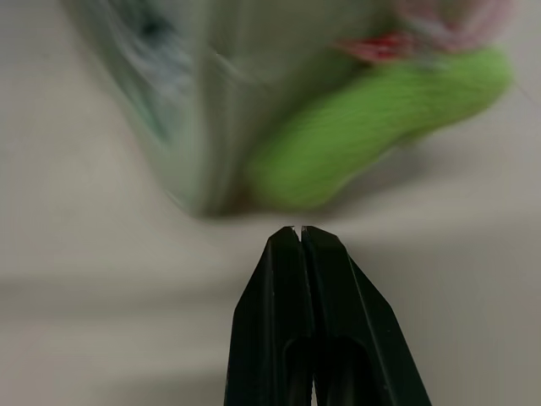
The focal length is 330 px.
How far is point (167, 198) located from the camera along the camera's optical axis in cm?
11.9

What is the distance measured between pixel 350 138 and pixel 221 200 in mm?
44

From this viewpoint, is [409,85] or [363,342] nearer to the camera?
[363,342]

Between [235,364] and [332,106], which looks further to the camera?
[332,106]

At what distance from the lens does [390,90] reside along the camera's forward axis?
0.087 m

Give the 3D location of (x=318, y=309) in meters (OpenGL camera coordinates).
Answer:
(0.010, -0.021, -0.064)

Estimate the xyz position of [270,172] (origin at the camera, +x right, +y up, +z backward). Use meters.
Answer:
(0.001, 0.009, -0.095)

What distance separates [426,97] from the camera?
0.289 feet

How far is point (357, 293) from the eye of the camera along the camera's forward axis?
66 millimetres

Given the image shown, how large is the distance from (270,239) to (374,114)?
4.3 centimetres

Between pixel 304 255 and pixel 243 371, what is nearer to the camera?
pixel 243 371

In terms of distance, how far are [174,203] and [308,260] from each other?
62mm

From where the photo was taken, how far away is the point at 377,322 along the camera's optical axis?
0.062 m

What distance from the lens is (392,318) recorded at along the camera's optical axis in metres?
0.065

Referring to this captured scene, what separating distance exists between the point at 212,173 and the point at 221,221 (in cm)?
1.9

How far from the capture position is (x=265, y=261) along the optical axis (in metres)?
0.076

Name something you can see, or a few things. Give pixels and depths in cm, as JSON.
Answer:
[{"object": "green plush keychain", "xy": [372, 127], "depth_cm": 8.9}]

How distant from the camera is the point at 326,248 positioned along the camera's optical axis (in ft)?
0.248
